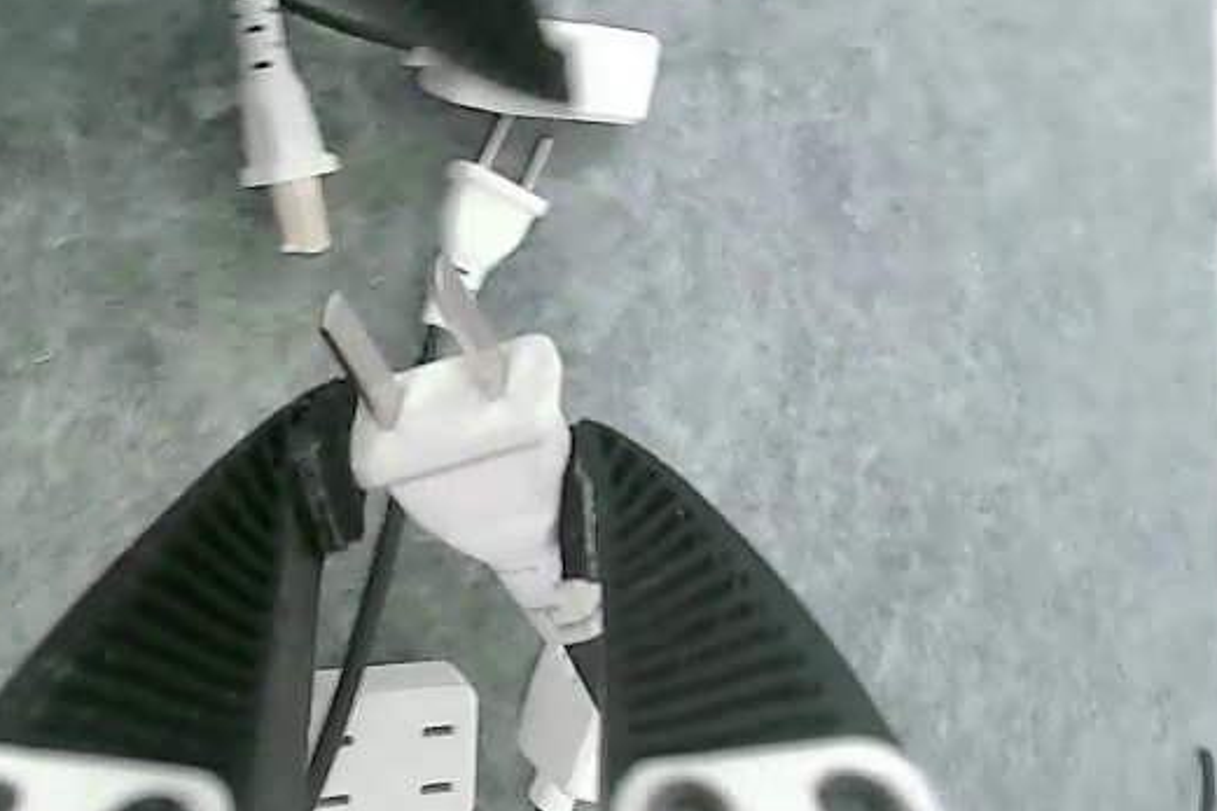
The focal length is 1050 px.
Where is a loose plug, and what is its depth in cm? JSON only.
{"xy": [286, 132], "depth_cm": 21.2}
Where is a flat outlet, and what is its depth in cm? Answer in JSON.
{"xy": [386, 739], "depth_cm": 21.8}
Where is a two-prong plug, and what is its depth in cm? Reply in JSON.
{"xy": [449, 435], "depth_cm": 11.8}
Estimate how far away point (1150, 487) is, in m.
0.406
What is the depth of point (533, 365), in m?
0.120
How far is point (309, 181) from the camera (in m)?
0.214
